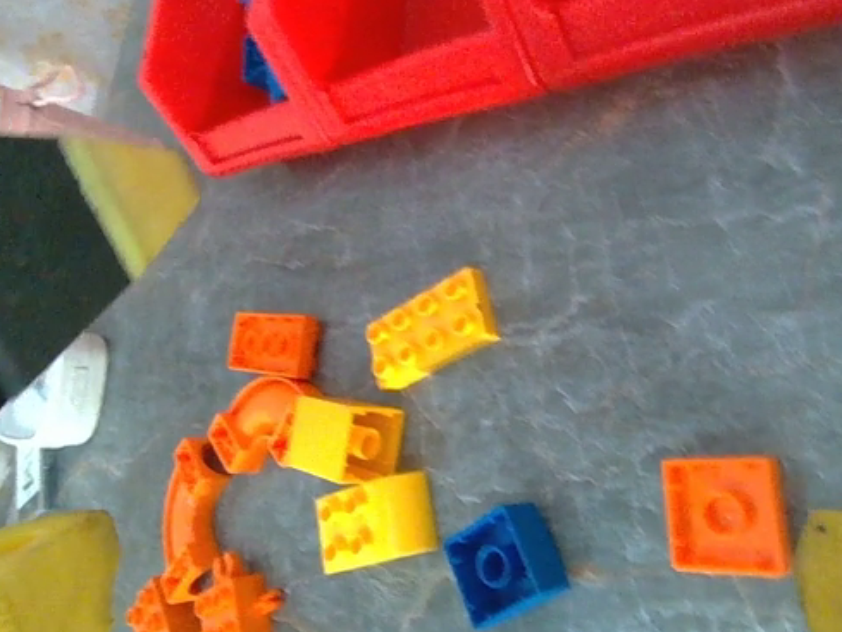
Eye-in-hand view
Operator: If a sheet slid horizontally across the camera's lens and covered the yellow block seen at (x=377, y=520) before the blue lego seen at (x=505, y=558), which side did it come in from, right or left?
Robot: Left.
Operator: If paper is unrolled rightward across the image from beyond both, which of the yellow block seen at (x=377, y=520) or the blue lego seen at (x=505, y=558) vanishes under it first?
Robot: The yellow block.
